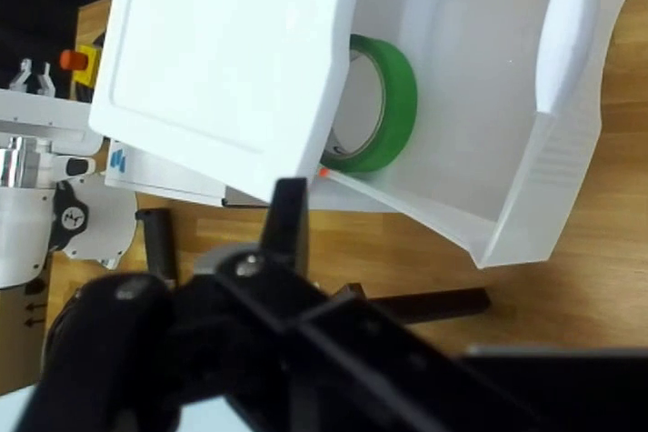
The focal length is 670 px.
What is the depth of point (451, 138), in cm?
46.5
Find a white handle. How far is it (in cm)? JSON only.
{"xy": [572, 12], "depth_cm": 33.2}
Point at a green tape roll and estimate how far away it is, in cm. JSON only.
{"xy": [365, 157], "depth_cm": 48.3}
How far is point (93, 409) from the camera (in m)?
0.083
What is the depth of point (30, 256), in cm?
86.7
